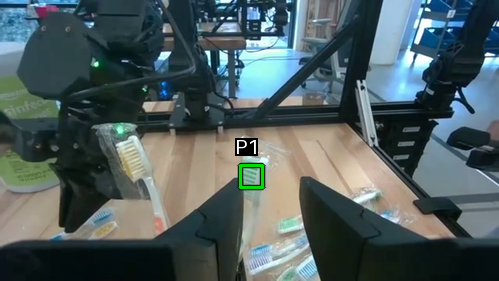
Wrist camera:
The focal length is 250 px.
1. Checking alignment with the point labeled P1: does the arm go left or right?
Left
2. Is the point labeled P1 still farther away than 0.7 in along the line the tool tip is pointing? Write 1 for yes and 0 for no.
1
